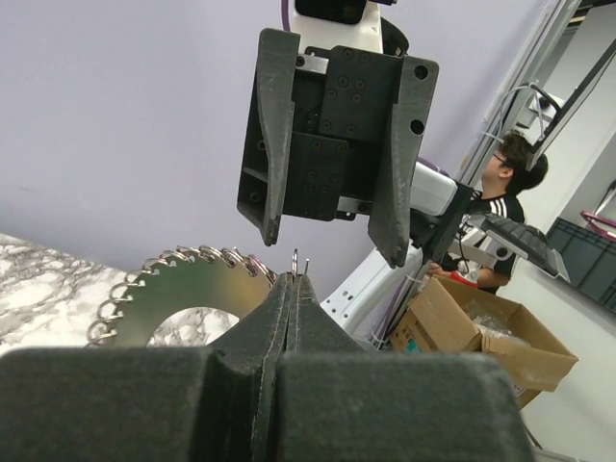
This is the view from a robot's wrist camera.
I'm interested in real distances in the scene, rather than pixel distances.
Pixel (473, 23) lies at a distance from pixel (280, 133) of about 26.6 inches.
Out of pixel (417, 67) and pixel (392, 214), the one further from the camera is pixel (417, 67).
In terms of distance to the camera, between pixel (280, 133) and pixel (473, 23) the larger belongs to pixel (473, 23).
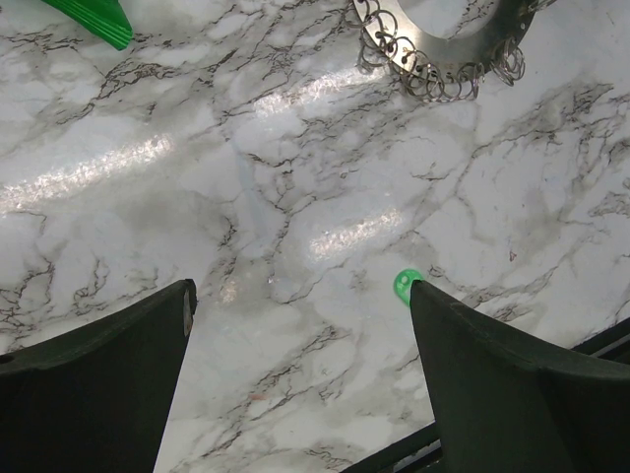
Pixel (272, 211) lies at a distance from pixel (242, 235) of about 0.9 inches.
Out of pixel (521, 277) and pixel (272, 211), the one further from the camera is pixel (521, 277).
In terms of distance to the camera, between pixel (335, 260) and pixel (51, 152) the larger belongs to pixel (335, 260).
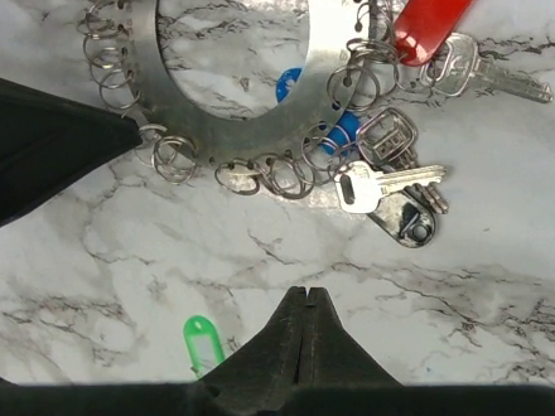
Pixel (525, 73) lies at a distance from pixel (46, 61) of about 10.3 inches.
Out of pixel (164, 364) and pixel (468, 25), the one further from the camera is pixel (164, 364).
In terms of distance to the camera, between pixel (525, 73) and pixel (498, 356) the larger belongs to pixel (498, 356).
